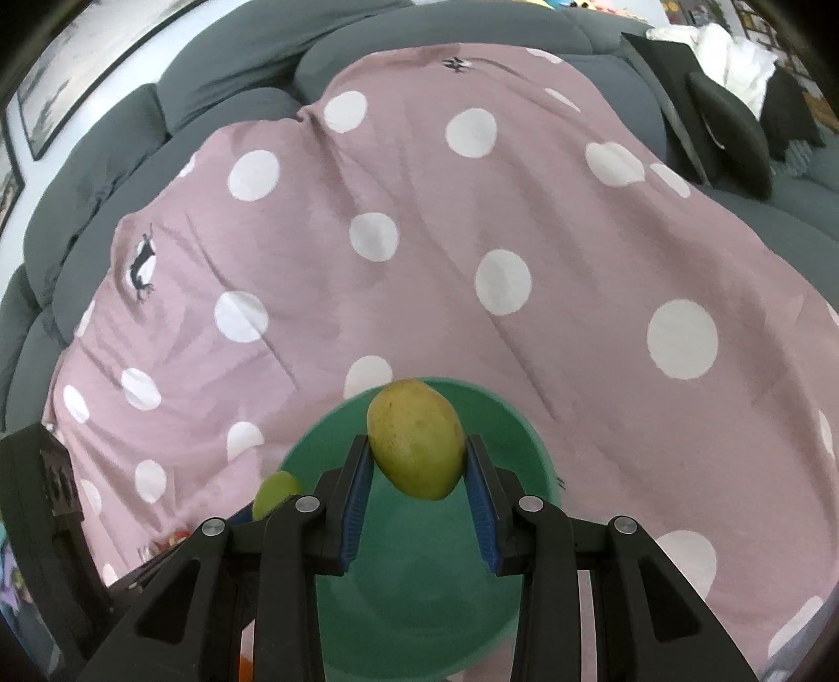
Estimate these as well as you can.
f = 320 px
### If you covered the right half of this photo with your hand, would most of the green fruit near column 281, row 486 still be visible?
a. yes b. no
a

### After a 90-degree counterclockwise rotation of the image, is the larger yellow-green fruit near column 415, row 432 positioned above or below the green fruit near column 281, row 486?
a. above b. below
a

### Suppose a laser rangefinder on the camera measures both. Which reflection returns later, the larger yellow-green fruit near column 415, row 432 or the green fruit near column 281, row 486?
a. the larger yellow-green fruit b. the green fruit
b

### Towing the larger yellow-green fruit near column 415, row 432 and the green fruit near column 281, row 486 away from the lens together, is the larger yellow-green fruit near column 415, row 432 the trailing one?
a. no b. yes
b

